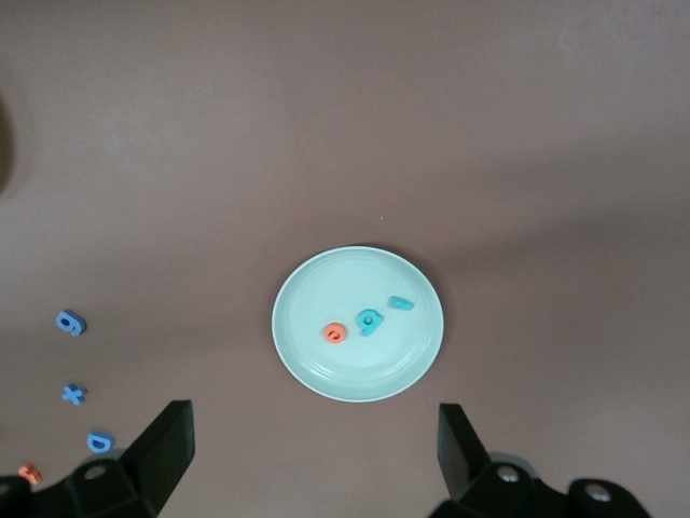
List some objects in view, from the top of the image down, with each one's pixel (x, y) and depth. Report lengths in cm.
light turquoise plate: [334, 285]; 49.3 cm
blue plastic letter: [398, 302]; 48.9 cm
blue plastic letter: [369, 319]; 50.4 cm
blue plastic letter: [68, 321]; 52.5 cm
blue plus sign: [73, 394]; 55.5 cm
blue plastic letter: [97, 441]; 57.9 cm

